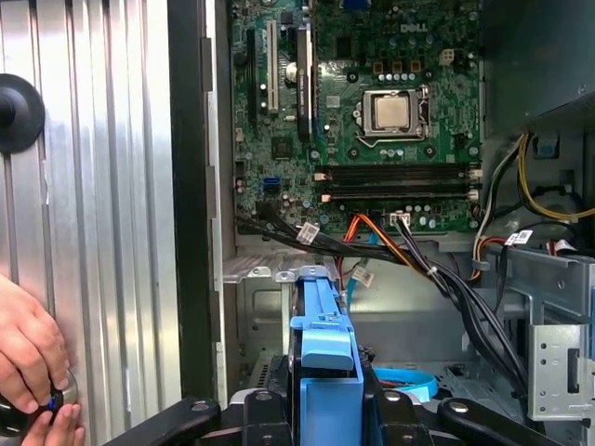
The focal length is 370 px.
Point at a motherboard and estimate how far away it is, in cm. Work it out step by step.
Position in the image: (358, 107)
Edges: (233, 116), (481, 116)
Apparent size = 481 - 233 = 248 px
Real size ≈ 24.6 cm
Depth = focal length · real size / apparent size = 370 · 24.6 / 248 = 36.7 cm
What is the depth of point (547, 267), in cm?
26.2
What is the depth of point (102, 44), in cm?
38.7
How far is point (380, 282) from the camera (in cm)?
39.0
